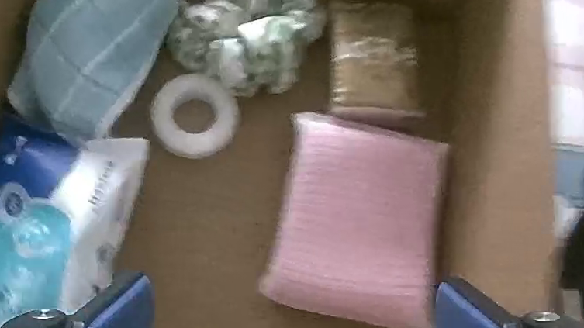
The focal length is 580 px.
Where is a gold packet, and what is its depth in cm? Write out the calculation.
Pixel: (375, 58)
Opposite edges: (330, 62), (417, 62)
Apparent span = 417 - 330 = 87 px
True span: about 5.2 cm
Distance from the camera = focal length * true span / apparent span = 580 * 5.2 / 87 = 34.7 cm
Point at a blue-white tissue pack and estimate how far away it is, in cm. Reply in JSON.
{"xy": [38, 236], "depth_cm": 24.9}
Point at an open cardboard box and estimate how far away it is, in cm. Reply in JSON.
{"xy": [526, 105], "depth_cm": 24.8}
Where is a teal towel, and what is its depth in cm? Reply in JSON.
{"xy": [100, 35], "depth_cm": 28.6}
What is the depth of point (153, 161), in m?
0.315
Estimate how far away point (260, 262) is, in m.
0.308
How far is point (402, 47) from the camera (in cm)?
33.3
